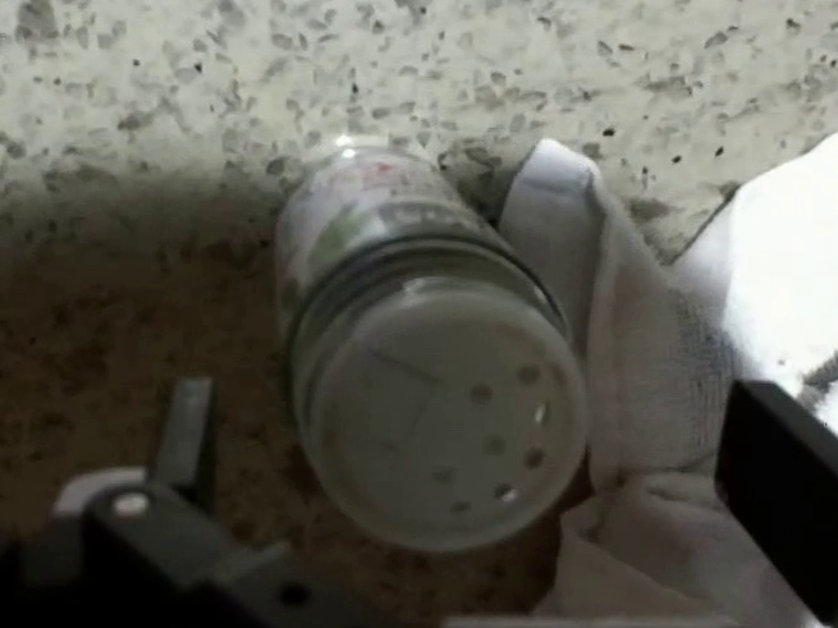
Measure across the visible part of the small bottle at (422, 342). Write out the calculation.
Real size: about 4.2 cm
Edges: (305, 451), (514, 257)
Size in the image = sqrt((514 - 305)^2 + (451 - 257)^2) = 285 px
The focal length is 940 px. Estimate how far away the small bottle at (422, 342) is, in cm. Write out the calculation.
Distance = focal length * real size / size in the image = 940 * 4.2 / 285 = 13.9 cm
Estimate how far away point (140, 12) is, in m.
0.210
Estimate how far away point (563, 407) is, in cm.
13.0
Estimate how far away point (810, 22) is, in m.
0.220
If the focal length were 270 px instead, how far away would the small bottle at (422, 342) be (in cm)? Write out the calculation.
Distance = focal length * real size / size in the image = 270 * 4.2 / 285 = 4.0 cm
